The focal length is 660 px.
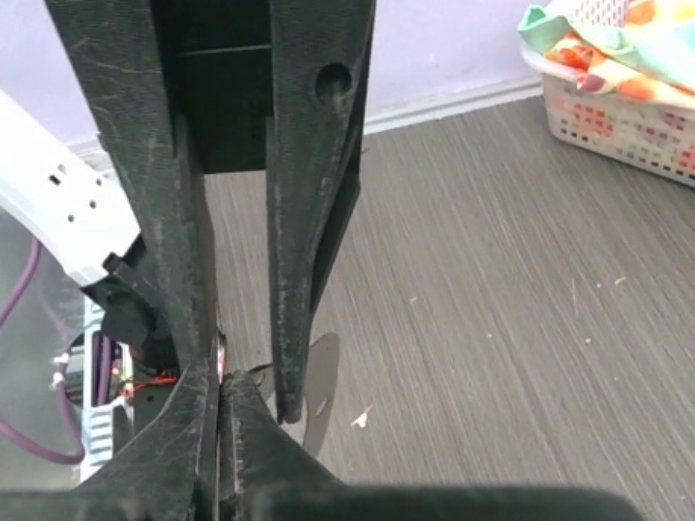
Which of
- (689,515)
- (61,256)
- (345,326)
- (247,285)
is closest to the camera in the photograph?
(61,256)

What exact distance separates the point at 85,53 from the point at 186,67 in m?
0.03

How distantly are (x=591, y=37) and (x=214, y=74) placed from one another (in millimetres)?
472

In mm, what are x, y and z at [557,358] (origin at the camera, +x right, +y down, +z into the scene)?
(160, 77, 539)

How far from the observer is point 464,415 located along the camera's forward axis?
510 mm

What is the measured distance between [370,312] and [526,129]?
0.879 feet

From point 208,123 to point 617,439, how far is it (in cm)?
42.4

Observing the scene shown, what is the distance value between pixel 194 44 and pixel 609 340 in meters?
0.47

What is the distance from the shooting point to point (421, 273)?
0.60 m

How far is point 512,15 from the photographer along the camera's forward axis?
76.6 cm

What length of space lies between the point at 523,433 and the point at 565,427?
0.100ft

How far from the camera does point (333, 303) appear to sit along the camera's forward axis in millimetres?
582

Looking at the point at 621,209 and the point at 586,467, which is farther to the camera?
the point at 621,209

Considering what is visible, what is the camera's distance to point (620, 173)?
2.155 ft

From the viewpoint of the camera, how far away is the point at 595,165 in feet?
2.18

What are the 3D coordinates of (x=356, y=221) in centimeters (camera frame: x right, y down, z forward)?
(0.6, -3.6, 64.2)

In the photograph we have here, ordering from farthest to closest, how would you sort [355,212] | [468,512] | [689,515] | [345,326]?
1. [355,212]
2. [345,326]
3. [689,515]
4. [468,512]

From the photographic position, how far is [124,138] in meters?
0.13

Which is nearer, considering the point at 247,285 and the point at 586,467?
the point at 586,467

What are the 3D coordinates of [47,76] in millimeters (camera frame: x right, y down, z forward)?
(-322, -200, 674)

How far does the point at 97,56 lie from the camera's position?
0.13 m

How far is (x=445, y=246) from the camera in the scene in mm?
616

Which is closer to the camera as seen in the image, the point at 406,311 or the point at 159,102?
the point at 159,102
